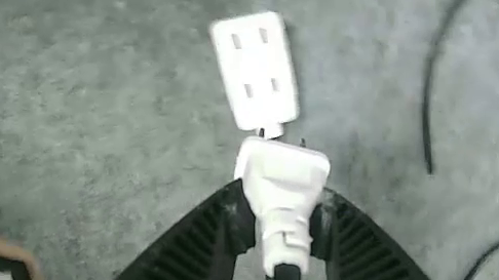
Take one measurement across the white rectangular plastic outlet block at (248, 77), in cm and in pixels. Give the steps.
True size ~ 3.2 cm
Endpoints: (223, 84), (293, 67)
Size in pixels = sqrt((293 - 223)**2 + (84 - 67)**2) = 72 px
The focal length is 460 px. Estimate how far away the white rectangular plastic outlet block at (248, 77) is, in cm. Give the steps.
Distance from the camera = focal length * true size / size in pixels = 460 * 3.2 / 72 = 20.4 cm
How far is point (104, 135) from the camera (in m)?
0.21
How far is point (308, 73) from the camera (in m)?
0.23
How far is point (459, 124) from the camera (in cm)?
25.5
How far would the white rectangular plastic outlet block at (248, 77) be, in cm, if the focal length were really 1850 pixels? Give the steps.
Distance from the camera = focal length * true size / size in pixels = 1850 * 3.2 / 72 = 82.2 cm
